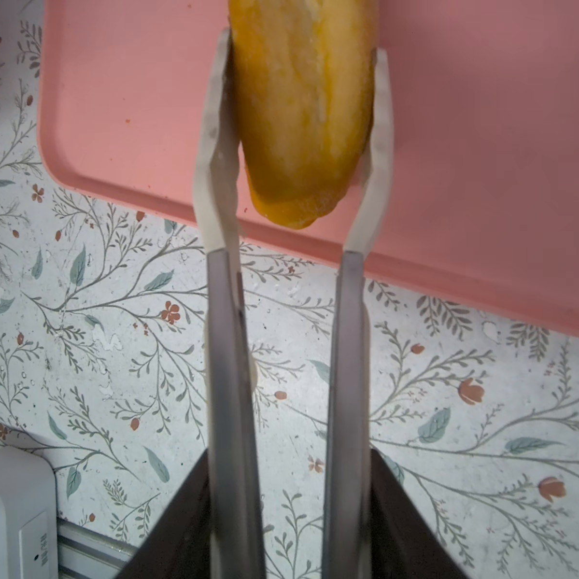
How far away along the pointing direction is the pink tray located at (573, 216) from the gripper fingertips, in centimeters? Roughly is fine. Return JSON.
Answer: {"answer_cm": 8}
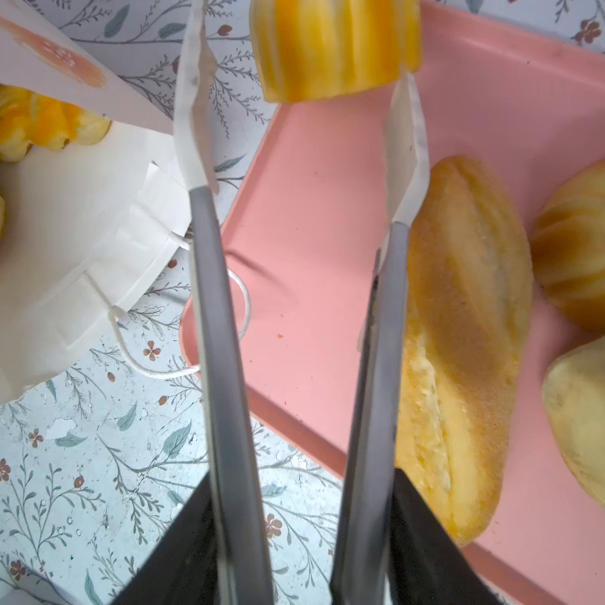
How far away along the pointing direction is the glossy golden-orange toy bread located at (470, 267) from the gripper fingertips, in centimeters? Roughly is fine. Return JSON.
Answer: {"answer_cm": 9}
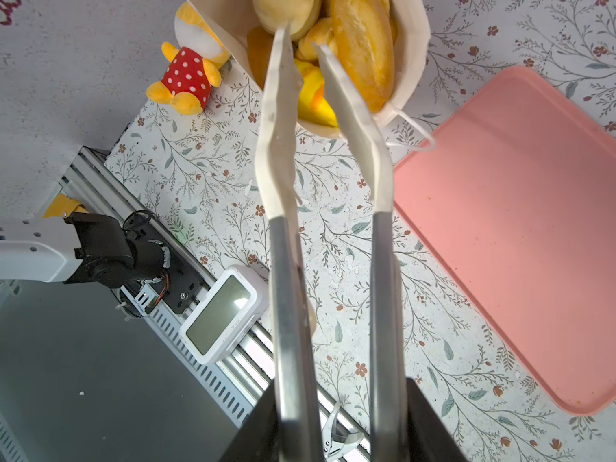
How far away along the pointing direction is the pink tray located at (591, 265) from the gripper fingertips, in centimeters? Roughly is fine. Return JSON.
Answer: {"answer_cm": 23}
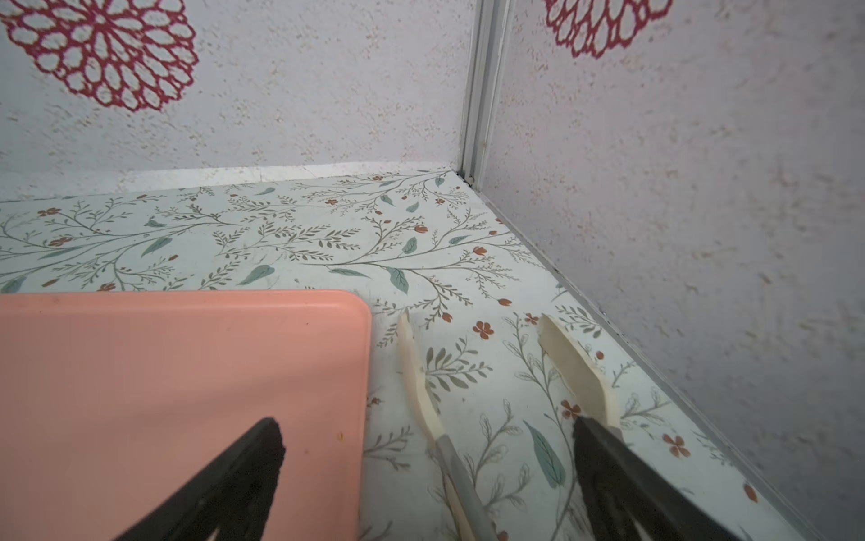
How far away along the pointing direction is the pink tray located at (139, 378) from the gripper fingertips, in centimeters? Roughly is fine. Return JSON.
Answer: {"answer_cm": 8}
